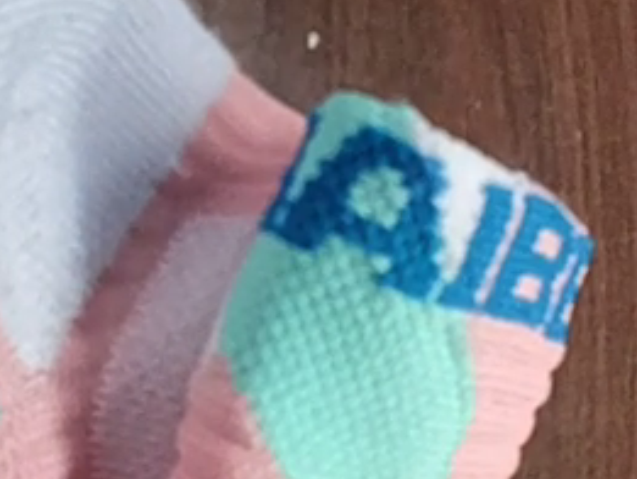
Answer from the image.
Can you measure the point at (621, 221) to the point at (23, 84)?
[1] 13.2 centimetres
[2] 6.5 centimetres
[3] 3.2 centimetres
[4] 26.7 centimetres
1
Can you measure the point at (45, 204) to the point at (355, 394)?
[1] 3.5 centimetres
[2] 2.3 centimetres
1
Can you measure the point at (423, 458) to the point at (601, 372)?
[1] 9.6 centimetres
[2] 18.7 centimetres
1
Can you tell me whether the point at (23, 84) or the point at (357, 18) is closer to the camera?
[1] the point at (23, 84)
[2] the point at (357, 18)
1
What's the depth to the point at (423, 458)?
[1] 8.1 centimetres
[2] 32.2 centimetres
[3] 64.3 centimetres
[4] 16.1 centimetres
1
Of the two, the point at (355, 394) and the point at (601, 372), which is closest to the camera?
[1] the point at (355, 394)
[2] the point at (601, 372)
1
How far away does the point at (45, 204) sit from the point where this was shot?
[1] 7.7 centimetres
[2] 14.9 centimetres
1
